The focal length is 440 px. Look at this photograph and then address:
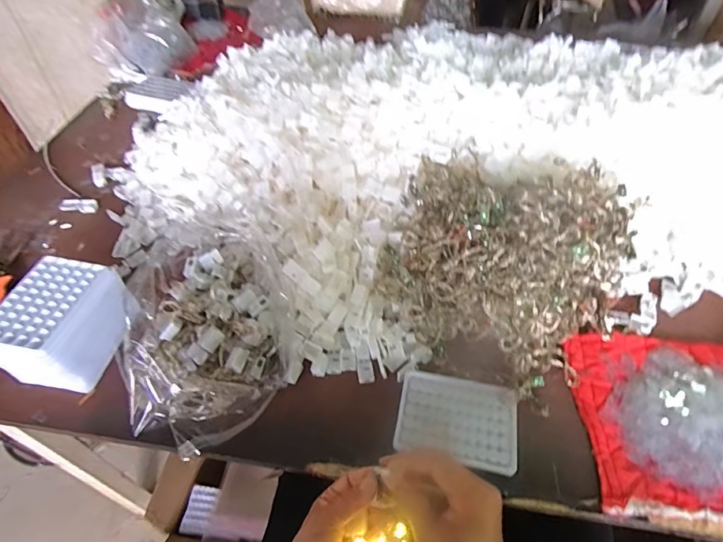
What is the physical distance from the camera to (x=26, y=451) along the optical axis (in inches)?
46.46

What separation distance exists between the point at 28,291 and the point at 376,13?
146.7 centimetres

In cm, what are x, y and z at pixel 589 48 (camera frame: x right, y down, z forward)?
(44.4, -43.3, 85.7)

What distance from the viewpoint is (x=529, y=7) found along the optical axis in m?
2.181

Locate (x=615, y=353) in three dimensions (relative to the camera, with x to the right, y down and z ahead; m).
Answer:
(0.324, 0.105, 0.559)

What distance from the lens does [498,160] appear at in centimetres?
64.1

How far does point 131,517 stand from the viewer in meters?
1.102

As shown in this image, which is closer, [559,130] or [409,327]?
[409,327]

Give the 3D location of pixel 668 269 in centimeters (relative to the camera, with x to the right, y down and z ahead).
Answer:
(44.7, -0.3, 63.7)

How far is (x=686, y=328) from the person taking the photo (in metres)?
0.588

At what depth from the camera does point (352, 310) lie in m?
0.561

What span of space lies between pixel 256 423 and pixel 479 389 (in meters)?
0.261

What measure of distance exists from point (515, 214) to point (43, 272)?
0.562 meters

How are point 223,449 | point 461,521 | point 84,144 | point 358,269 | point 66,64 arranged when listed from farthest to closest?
point 66,64 → point 84,144 → point 358,269 → point 223,449 → point 461,521

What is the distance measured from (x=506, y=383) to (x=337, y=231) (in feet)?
0.912

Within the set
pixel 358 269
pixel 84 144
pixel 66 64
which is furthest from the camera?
pixel 66 64

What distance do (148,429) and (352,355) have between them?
9.74 inches

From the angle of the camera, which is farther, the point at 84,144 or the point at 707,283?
the point at 84,144

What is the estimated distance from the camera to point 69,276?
1.757 feet

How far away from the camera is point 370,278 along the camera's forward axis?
1.872 feet

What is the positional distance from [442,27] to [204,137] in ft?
2.501

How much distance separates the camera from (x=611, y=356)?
0.555 meters

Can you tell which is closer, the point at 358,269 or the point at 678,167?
the point at 358,269
